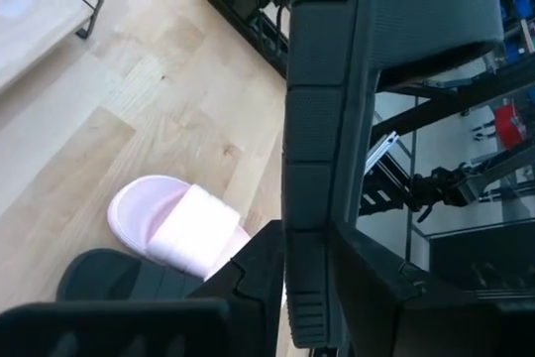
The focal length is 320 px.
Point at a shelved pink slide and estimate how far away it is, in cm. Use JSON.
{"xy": [172, 222], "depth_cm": 34.1}
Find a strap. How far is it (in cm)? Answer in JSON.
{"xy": [185, 244], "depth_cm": 33.8}
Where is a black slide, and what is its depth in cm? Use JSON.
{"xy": [106, 276], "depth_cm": 30.7}
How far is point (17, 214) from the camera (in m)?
0.29
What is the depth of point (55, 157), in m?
0.32
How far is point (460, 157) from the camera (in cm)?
368.1
